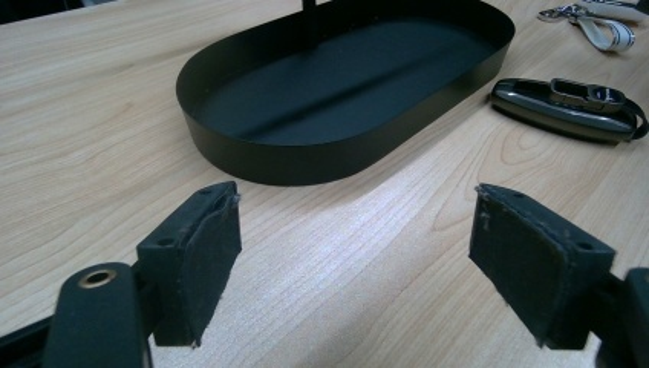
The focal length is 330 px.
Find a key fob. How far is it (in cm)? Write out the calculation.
Position in the image: (571, 109)
Edges: (565, 132), (574, 81)
Size in the image = √((574 - 565)² + (132 - 81)²) = 52 px
Real size ≈ 3.6 cm
Depth = focal length · real size / size in the image = 330 · 3.6 / 52 = 22.8 cm
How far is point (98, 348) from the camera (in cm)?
4.7
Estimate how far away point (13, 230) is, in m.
0.168
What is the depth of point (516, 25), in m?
0.349
